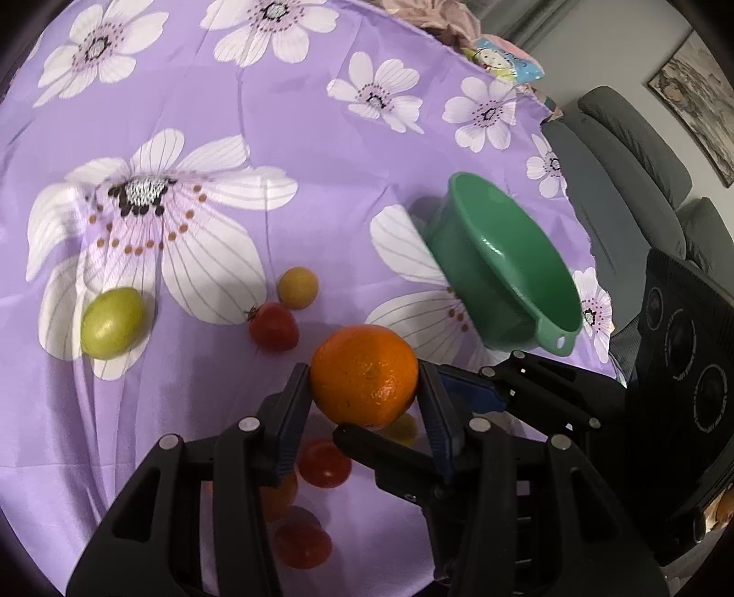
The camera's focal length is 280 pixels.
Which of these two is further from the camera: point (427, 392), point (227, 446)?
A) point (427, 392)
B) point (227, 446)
A) point (427, 392)
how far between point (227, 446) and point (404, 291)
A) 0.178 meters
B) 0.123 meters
A) 0.178 meters
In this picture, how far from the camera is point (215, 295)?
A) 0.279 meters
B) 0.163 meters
B) 0.163 meters
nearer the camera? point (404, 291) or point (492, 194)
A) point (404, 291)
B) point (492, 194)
A) point (404, 291)
